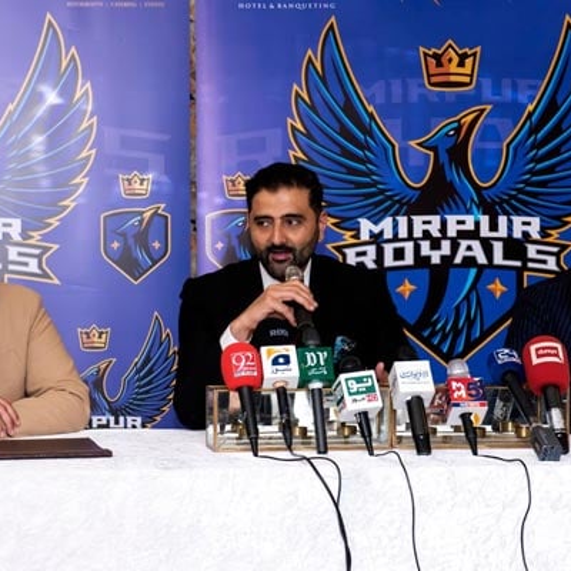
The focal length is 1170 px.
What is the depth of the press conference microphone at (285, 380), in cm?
250.0
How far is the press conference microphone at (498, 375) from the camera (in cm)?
262.7
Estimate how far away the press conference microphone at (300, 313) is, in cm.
283.3
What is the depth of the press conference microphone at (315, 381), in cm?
251.4
